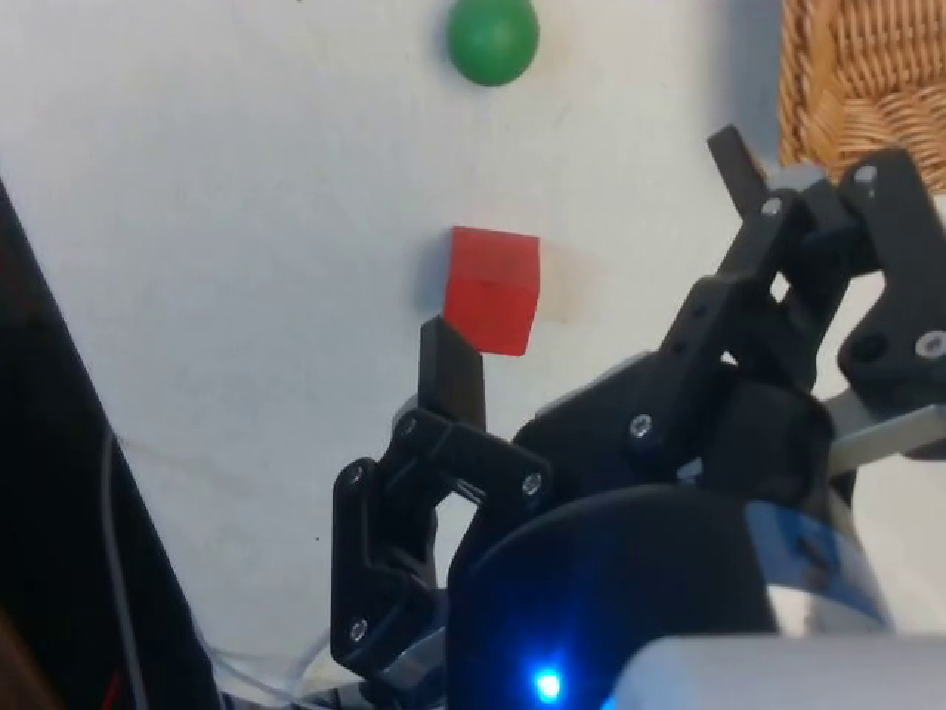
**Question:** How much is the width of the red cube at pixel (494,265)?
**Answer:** 4.7 centimeters.

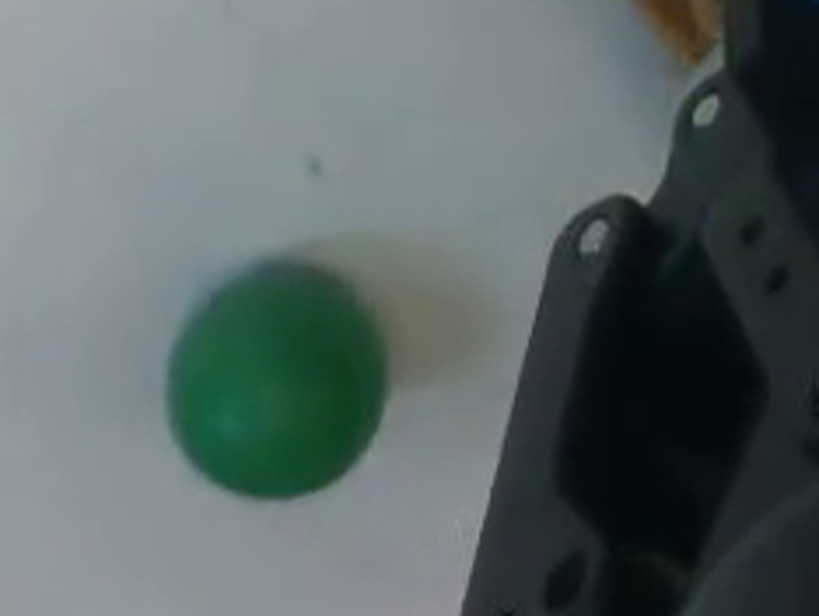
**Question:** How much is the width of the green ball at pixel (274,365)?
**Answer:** 4.1 centimeters.

